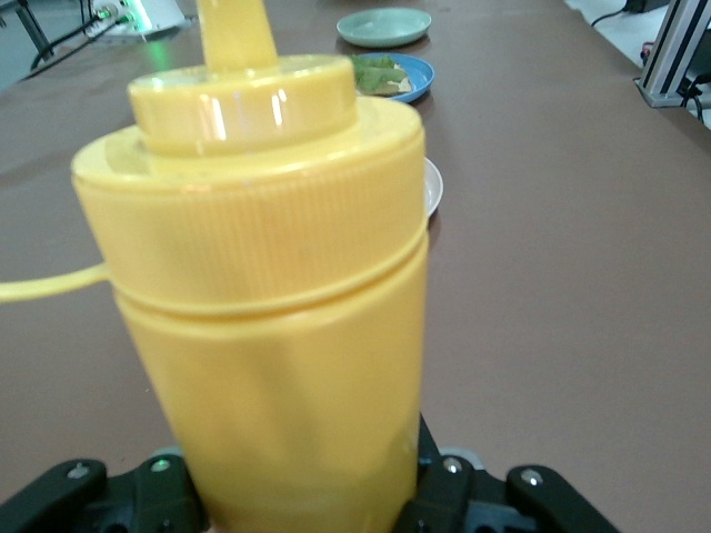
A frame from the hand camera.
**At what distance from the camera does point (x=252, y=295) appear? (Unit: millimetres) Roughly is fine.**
63

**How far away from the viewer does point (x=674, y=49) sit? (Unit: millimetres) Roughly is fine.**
593

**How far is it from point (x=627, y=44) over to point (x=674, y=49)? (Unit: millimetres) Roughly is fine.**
240

